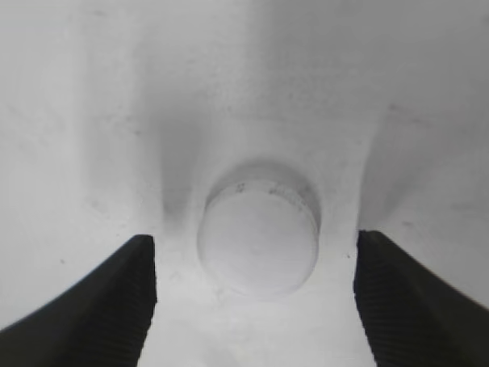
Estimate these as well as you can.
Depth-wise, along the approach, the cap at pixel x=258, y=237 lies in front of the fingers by 0.8 centimetres.
